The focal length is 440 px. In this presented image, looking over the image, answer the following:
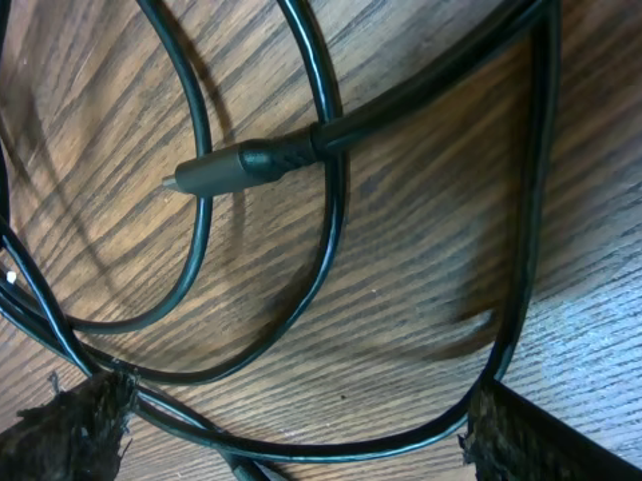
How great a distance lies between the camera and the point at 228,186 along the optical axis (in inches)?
3.79

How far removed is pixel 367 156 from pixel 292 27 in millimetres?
33

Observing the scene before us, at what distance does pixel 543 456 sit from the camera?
0.068 m

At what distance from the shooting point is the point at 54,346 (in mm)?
171

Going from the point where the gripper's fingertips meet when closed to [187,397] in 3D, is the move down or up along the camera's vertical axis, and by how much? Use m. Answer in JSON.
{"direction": "down", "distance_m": 0.029}

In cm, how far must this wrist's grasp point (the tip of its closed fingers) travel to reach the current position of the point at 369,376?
4.3

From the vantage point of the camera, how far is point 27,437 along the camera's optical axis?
0.204 feet

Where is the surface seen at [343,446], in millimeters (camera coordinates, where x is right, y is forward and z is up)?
(7, 140, -67)

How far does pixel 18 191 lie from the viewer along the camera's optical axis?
15.1cm

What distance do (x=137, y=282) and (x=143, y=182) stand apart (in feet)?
0.134

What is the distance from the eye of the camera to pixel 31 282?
147 millimetres

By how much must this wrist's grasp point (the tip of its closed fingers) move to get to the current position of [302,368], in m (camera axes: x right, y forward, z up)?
(-0.002, 0.047, -0.007)

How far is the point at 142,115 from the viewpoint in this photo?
11.8 centimetres

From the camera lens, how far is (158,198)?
0.426ft

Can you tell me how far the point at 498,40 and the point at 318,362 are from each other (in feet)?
0.331

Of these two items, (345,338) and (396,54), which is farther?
(345,338)

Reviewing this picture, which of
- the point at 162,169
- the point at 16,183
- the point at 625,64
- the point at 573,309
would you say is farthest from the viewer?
the point at 16,183

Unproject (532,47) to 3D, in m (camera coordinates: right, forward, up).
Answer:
(0.039, 0.081, 0.036)

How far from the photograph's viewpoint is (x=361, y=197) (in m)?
0.108

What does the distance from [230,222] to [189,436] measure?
9.9 centimetres

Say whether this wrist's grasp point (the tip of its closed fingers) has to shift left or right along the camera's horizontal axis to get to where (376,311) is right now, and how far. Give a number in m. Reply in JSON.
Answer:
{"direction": "right", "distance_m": 0.020}

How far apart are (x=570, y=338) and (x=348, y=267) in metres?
0.056

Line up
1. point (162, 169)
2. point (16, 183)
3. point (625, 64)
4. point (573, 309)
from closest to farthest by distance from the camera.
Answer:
point (625, 64), point (573, 309), point (162, 169), point (16, 183)

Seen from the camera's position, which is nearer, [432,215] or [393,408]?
[432,215]

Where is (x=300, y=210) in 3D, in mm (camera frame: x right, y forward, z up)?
(-6, 115, 8)

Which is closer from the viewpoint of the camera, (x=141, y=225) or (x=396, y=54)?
(x=396, y=54)

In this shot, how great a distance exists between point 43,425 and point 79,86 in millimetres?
96
